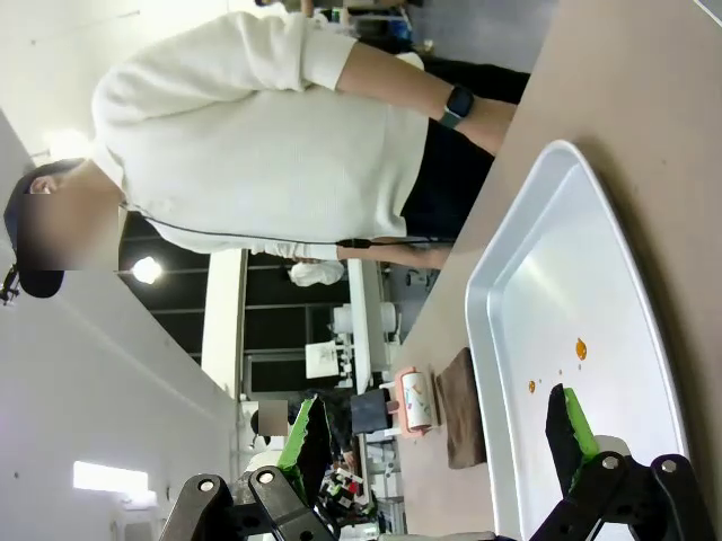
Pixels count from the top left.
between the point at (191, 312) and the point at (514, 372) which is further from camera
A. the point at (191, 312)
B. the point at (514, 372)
A. the point at (191, 312)
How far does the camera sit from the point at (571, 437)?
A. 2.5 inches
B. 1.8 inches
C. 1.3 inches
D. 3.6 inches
D. 3.6 inches
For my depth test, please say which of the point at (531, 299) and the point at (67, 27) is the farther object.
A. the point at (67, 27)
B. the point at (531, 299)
A. the point at (67, 27)
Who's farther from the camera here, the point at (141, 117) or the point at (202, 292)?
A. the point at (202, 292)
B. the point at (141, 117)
A. the point at (202, 292)
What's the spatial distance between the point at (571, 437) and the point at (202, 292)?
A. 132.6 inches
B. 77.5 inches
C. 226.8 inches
C. 226.8 inches
